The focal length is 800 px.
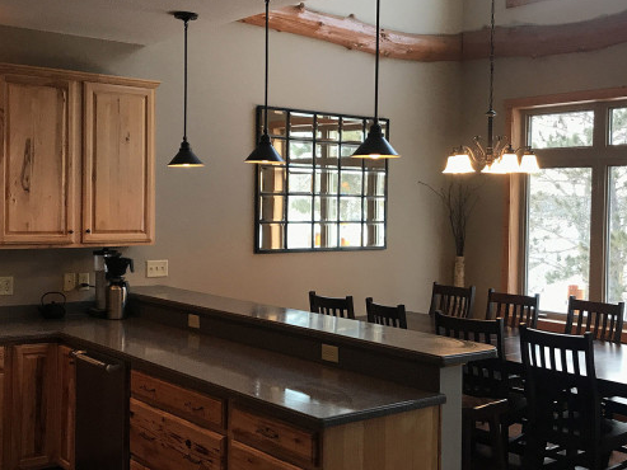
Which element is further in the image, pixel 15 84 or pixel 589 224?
pixel 589 224

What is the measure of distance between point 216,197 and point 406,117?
1.96m

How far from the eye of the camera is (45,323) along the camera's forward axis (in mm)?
4596

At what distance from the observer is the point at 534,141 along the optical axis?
21.7 ft

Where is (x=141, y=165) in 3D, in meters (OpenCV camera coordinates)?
(-1.04, -0.42, 4.84)

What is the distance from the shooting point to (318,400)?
9.08 feet

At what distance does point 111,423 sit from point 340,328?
48.3 inches

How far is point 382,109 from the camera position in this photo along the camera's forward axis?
21.2 feet

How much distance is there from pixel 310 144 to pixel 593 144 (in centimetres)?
219

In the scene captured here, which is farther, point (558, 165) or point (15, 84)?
point (558, 165)

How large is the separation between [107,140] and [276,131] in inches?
57.4

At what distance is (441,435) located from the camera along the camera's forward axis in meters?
2.89

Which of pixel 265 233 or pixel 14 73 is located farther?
pixel 265 233

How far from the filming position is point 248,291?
5.71m

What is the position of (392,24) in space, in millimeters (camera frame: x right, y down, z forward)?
(646, -1723, 6520)

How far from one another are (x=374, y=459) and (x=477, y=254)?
4430mm

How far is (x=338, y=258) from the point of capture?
6202mm

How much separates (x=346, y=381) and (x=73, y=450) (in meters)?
1.85

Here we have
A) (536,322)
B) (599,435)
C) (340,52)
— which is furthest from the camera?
(340,52)

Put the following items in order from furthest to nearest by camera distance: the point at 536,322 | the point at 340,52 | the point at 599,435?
the point at 340,52, the point at 536,322, the point at 599,435

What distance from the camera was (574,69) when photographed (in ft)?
20.2

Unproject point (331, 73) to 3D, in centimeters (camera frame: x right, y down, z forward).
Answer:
(14, -124, 611)

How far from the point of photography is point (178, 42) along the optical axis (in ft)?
17.3
